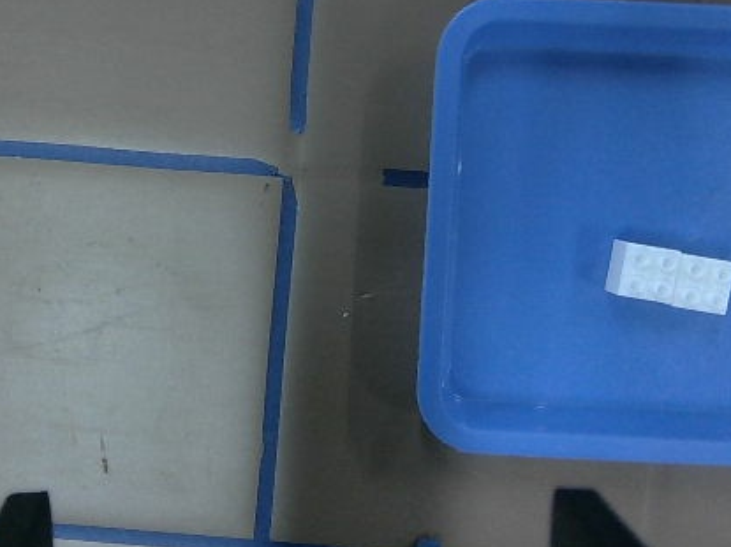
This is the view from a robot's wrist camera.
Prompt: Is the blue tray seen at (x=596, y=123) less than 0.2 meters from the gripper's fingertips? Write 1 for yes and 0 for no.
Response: 0

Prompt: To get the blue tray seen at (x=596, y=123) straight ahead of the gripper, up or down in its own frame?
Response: up

